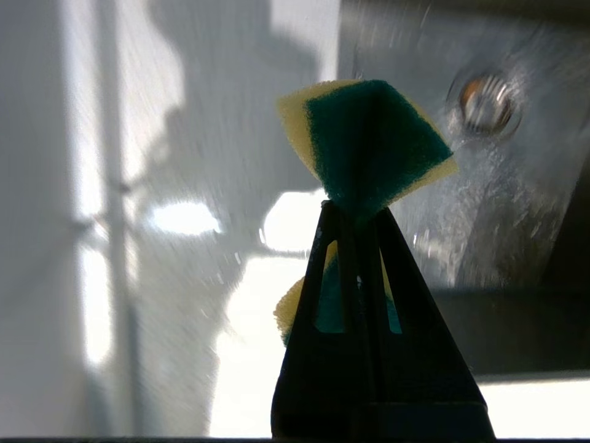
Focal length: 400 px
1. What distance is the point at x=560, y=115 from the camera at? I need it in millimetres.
508
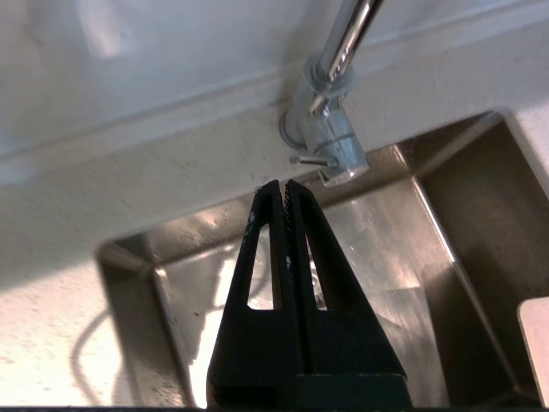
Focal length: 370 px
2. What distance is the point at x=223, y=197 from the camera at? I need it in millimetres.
394
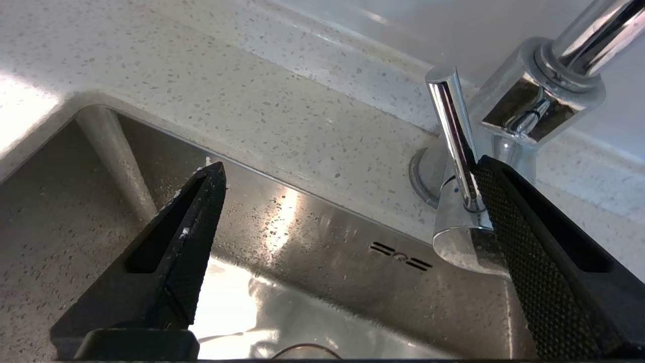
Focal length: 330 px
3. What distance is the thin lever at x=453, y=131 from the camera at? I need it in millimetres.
117
